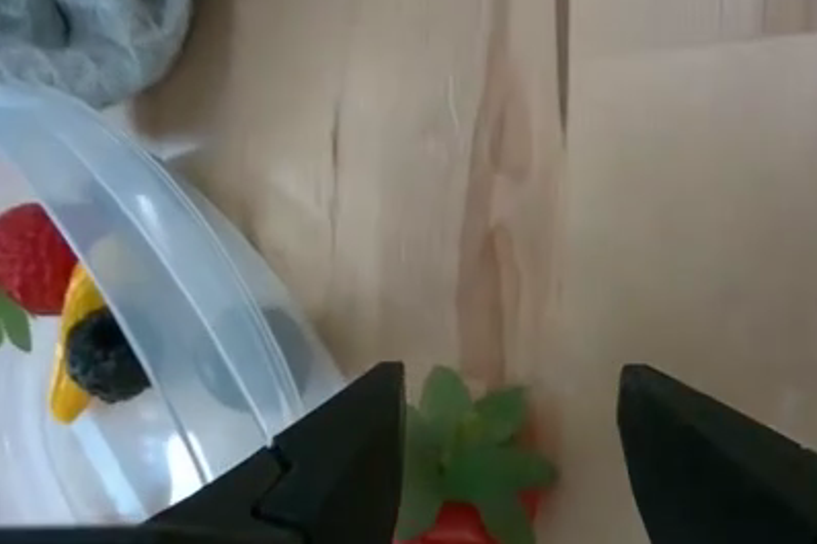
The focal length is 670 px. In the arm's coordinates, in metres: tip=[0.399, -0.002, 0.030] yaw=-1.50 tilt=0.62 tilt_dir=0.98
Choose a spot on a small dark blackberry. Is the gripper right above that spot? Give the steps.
Small dark blackberry: at (103, 364)
Going straight down, the gripper lands at: (591, 366)
Offset right in the image ≈ -0.123 m
Offset up in the image ≈ -0.003 m
Image right, in the arm's axes = (cos(yaw), sin(yaw)) = (cos(-1.50), sin(-1.50)) = (0.071, -0.997)
Image up, in the arm's axes = (-sin(yaw), cos(yaw)) = (0.997, 0.071)
Move = offset right * image right + offset up * image up = -0.123 * (0.071, -0.997) + (-0.003) * (0.997, 0.071) = (-0.012, 0.122) m
Target = tip + move = (0.399, -0.002) + (-0.012, 0.122) = (0.387, 0.120) m
Length of the move = sqrt((-0.012)^2 + 0.122^2) = 0.123 m
Lined up (within 0.02 m)? 0.123 >= 0.02, so no
